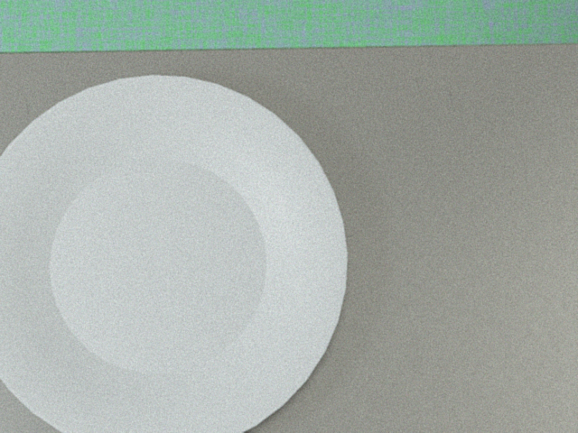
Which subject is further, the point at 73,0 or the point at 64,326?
the point at 73,0

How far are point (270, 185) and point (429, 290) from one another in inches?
5.15

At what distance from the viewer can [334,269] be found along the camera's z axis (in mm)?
1021

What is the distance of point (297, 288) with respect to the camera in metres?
1.029

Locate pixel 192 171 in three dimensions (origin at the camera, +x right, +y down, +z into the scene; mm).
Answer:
(-67, -31, 1050)

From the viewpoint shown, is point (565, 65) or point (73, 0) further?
point (73, 0)

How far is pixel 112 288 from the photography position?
1.037m

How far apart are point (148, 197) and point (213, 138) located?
6.1cm

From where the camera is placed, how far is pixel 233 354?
1027 mm

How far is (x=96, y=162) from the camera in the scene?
41.31 inches

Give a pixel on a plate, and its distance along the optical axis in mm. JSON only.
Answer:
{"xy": [163, 260], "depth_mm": 1040}

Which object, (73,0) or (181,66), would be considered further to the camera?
(73,0)

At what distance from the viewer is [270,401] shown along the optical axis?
1.006m

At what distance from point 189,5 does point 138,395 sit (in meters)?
1.114

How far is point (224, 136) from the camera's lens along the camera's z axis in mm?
1046

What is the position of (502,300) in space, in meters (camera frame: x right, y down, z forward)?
(0.147, 0.058, 1.038)

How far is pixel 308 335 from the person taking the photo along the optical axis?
3.334 ft

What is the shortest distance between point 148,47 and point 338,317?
1098 millimetres
